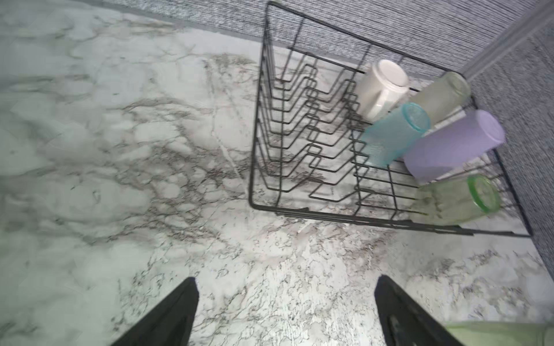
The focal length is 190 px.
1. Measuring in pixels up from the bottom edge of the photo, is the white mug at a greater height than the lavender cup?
Yes
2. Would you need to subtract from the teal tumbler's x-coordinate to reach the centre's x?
Yes
